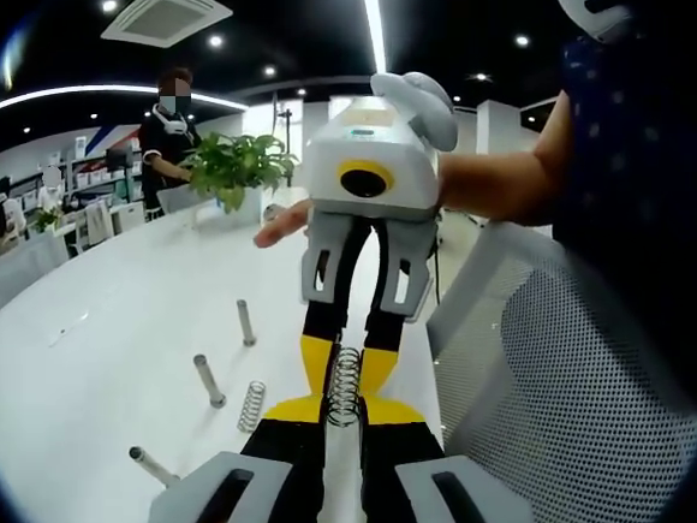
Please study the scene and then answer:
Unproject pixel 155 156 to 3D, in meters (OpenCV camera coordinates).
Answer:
(-0.984, -0.557, 0.950)

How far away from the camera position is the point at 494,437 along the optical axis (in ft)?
0.502

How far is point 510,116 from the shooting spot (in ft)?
11.669

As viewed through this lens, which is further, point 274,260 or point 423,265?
point 274,260

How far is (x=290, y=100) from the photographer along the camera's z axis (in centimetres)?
429.9

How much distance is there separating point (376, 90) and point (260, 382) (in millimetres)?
256

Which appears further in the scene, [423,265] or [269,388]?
[269,388]

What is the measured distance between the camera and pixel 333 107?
446.6 centimetres

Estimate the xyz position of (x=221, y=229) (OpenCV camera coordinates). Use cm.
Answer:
(-41.4, -11.1, 75.9)

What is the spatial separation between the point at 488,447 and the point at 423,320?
0.199 metres

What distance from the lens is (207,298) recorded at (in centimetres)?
36.1

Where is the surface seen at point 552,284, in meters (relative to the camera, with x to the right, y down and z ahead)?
(0.178, 0.017, 0.170)

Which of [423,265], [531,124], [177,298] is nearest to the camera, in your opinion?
[423,265]

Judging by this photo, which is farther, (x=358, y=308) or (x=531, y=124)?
(x=531, y=124)

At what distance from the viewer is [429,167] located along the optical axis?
11.3 centimetres

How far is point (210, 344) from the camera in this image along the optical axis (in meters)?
0.263

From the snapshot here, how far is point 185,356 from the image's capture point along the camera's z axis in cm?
23.8

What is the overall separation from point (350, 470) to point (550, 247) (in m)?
0.256

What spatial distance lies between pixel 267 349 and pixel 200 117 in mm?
5934

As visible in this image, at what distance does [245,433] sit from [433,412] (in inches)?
6.51

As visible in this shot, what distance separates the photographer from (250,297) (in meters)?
0.370

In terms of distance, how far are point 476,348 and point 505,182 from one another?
0.187 m

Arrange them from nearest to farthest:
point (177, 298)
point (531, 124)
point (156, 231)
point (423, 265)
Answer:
point (423, 265), point (177, 298), point (156, 231), point (531, 124)
